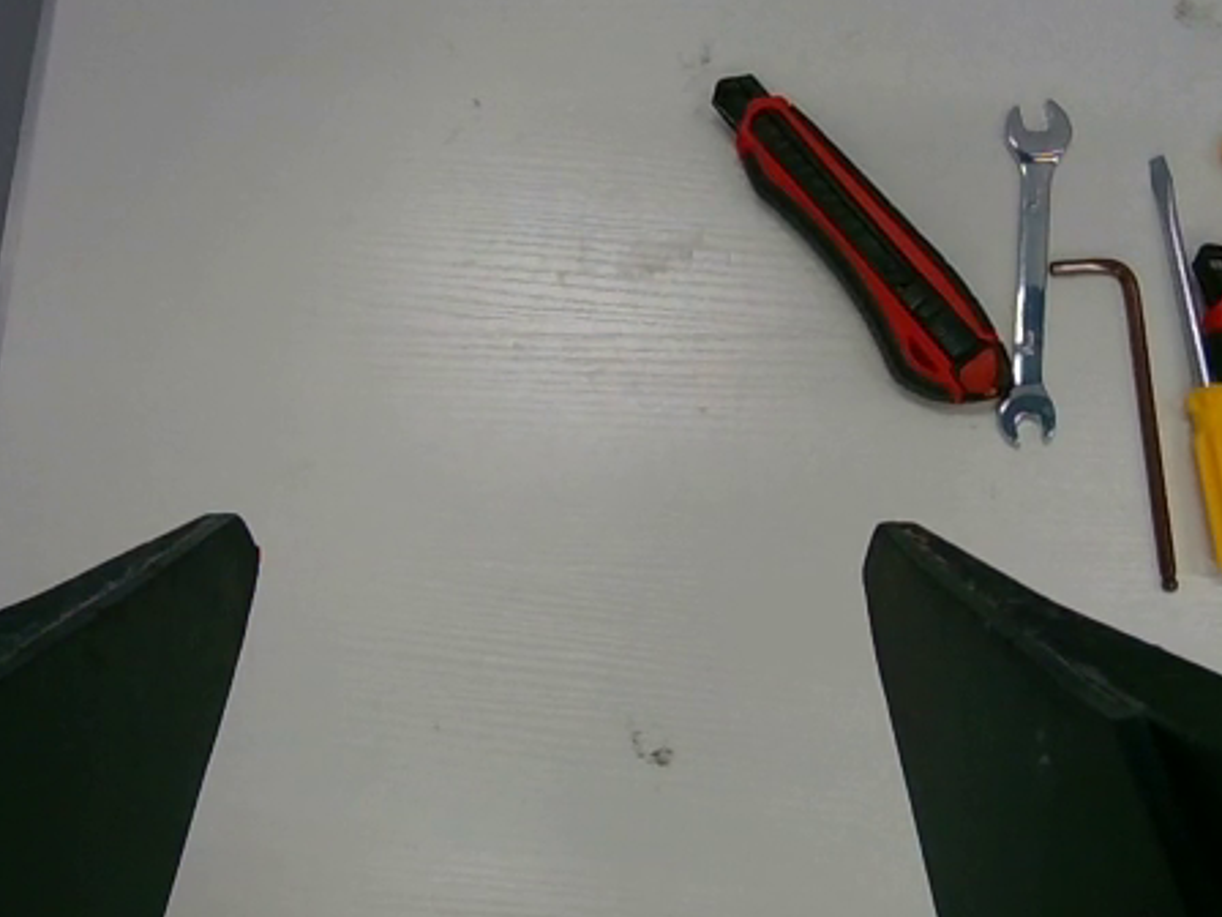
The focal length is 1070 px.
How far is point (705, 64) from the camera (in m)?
0.433
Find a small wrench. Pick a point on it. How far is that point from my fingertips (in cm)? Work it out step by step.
Where the fingertips would meet: at (555, 542), depth ≈ 14.9 cm
Small wrench: at (1037, 151), depth ≈ 41.2 cm
Ahead = object depth - fingertip depth = 41.2 - 14.9 = 26.3 cm
Right of the fingertips ≈ 17.8 cm
Down from the fingertips ≈ -12.1 cm
Distance = √(ahead² + right² + down²) = √(26.3² + 17.8² + (-12.1)²) = 34.0 cm
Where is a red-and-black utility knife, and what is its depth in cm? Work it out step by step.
Position in the image: (942, 347)
Opposite edges: (743, 78), (982, 400)
Size in pixels = √((982 - 743)² + (400 - 78)²) = 401 px
Actual size ≈ 15.4 cm
Distance from the camera = focal length · actual size / size in pixels = 1070 · 15.4 / 401 = 41.1 cm
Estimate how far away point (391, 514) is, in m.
0.415
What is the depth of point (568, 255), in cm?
42.5
